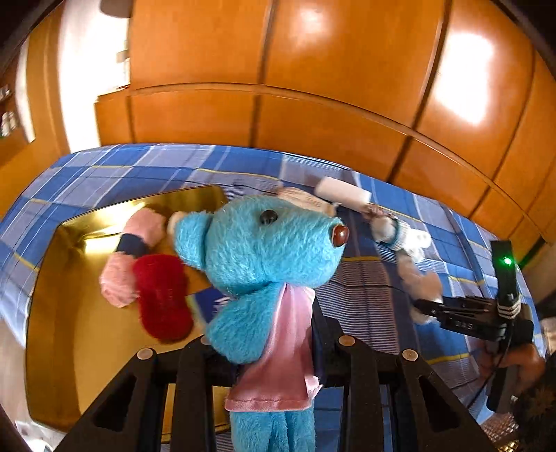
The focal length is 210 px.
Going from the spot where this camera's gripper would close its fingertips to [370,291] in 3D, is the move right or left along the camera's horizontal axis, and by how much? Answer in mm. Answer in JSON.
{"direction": "right", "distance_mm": 123}

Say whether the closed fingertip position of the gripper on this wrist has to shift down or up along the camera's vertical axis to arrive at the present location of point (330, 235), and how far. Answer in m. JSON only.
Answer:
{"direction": "up", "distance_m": 0.037}

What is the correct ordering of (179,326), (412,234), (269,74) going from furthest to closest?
(269,74) > (412,234) > (179,326)

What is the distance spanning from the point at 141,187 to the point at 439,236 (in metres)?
0.636

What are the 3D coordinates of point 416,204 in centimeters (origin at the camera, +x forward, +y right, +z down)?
(43.7, 34.3, -9.3)

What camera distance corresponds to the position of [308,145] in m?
0.476

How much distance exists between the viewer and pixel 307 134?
0.457 m

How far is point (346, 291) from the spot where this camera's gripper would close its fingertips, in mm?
150

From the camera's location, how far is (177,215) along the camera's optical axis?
0.770 feet

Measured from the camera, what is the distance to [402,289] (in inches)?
10.26

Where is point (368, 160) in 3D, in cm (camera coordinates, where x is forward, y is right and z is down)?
(47.9, 23.4, -20.8)

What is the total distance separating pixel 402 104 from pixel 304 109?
23.7 centimetres

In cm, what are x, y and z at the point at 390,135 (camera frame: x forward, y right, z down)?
(42.0, 27.9, -26.0)

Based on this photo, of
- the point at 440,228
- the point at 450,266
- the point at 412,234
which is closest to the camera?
the point at 412,234

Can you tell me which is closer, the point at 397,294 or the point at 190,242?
the point at 190,242

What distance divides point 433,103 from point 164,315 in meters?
0.648

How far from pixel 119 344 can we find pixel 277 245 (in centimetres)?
21.1

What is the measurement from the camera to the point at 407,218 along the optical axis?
0.395m

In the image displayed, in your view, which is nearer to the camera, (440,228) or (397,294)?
(397,294)

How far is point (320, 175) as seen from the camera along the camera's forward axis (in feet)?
1.415

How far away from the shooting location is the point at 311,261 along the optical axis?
8.3 centimetres

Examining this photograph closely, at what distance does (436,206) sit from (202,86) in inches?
26.78

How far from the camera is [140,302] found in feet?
0.570

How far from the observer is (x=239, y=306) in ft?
0.268

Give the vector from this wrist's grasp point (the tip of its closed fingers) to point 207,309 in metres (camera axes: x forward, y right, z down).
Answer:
(0.050, -0.062, 0.026)

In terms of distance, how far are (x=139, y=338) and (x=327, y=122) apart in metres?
0.525

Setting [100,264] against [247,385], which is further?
[100,264]
